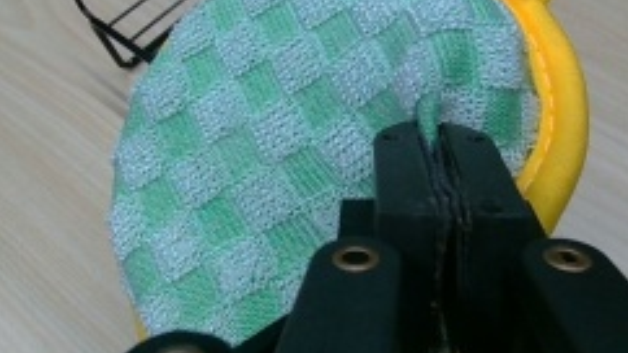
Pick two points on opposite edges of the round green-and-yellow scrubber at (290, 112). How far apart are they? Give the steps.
Real size ~ 12.4 cm
Edges: (114, 178), (550, 17)
Size in pixels = sqrt((550 - 114)**2 + (178 - 17)**2) = 465 px
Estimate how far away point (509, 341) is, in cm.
7.8
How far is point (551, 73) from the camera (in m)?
0.141
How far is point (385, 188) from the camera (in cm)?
8.4
